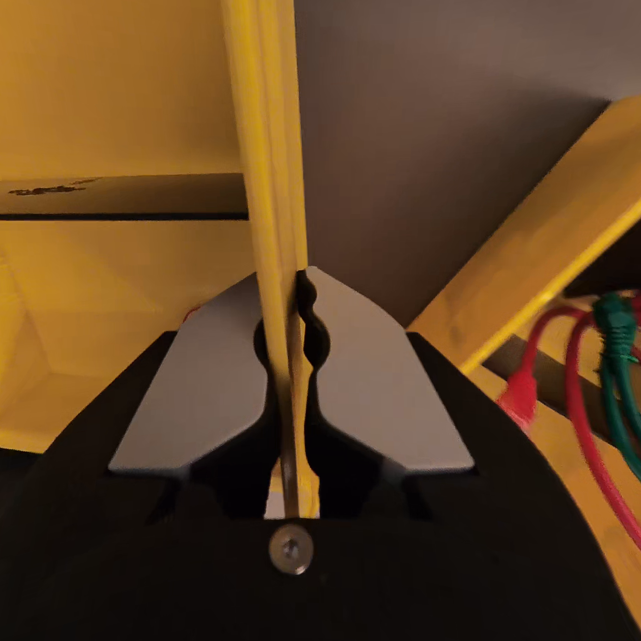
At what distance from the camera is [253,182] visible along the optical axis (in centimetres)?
7.7

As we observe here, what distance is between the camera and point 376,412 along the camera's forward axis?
0.077 metres

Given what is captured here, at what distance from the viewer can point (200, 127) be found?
0.155 metres

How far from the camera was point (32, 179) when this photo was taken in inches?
6.71

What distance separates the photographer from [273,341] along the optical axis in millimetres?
95

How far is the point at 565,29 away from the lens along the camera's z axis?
18.4cm

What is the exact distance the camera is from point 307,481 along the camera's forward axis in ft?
0.485

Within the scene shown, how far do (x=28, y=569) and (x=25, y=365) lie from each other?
0.224 metres

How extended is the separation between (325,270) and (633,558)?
268 millimetres

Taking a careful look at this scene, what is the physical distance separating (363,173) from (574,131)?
0.378 feet

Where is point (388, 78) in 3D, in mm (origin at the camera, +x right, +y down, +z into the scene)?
(37, -137, 200)

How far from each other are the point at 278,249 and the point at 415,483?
57 mm

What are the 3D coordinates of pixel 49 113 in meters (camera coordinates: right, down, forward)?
(-0.127, -0.097, 0.157)

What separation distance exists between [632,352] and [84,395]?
0.324 meters

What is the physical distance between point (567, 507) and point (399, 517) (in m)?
0.027

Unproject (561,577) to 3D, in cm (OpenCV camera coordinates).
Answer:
(3.2, 3.5, 5.7)

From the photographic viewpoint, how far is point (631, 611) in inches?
10.12

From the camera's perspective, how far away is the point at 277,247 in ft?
0.294
